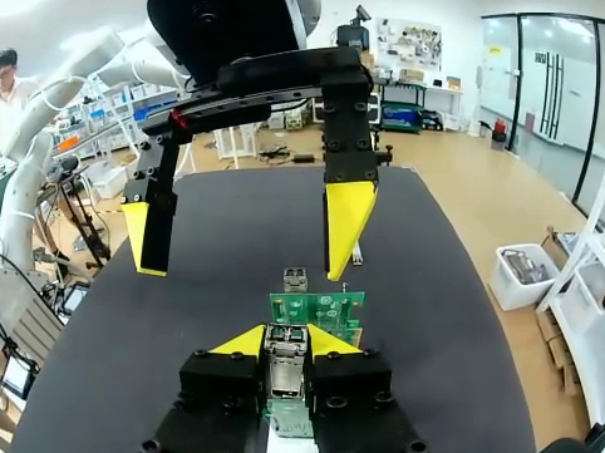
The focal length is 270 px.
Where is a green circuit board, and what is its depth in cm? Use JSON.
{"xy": [328, 310], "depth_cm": 18.5}
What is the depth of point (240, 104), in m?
0.13
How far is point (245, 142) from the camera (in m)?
2.86
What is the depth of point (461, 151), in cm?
276.6
